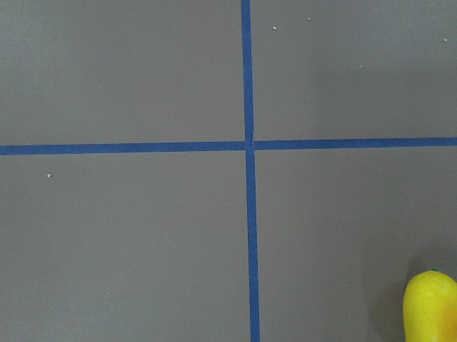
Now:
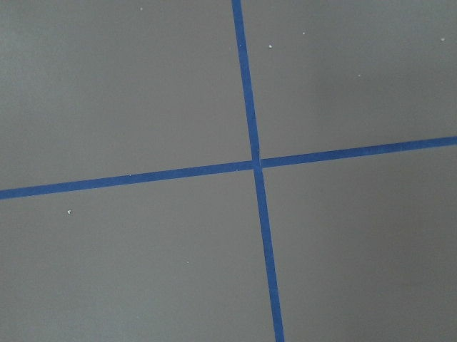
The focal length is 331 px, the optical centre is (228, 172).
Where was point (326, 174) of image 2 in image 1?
[319, 162]
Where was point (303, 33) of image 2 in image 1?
[309, 19]
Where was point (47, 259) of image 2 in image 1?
[20, 223]
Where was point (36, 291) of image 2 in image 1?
[4, 255]
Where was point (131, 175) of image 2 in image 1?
[118, 144]
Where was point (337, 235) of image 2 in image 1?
[324, 226]
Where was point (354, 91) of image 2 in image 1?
[354, 82]
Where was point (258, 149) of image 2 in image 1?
[252, 131]
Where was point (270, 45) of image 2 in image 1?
[274, 27]
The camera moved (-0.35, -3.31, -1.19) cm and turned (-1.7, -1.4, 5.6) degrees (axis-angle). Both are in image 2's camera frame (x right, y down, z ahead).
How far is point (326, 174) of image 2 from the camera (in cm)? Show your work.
Same point in image 1: (319, 162)
Lens distortion: small
Corrected for the turn = (319, 162) rotated by (1.7, 1.4, -5.6) degrees = (326, 143)
Disparity in y = 143 − 174 = -31 px
Pixels from centre = 143 − 172 = -29 px
Depth = (focal length × move down − pixels from centre × move ahead) / disparity = (331 × (-3.31) − (-29) × (-1.19)) / (-31) = (-1095.61 − 34.51) / (-31) = -1130.12 / (-31) = 36.5 cm
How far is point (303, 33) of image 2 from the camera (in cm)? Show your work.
Same point in image 1: (309, 19)
Lens distortion: small
Corrected for the turn = (309, 19) rotated by (1.7, 1.4, -5.6) degrees = (303, -2)
Disparity in y = -2 − 33 = -35 px
Pixels from centre = -2 − 172 = -174 px
Depth = (focal length × move down − pixels from centre × move ahead) / disparity = (331 × (-3.31) − (-174) × (-1.19)) / (-35) = (-1095.61 − 207.06) / (-35) = -1302.67 / (-35) = 37.2 cm
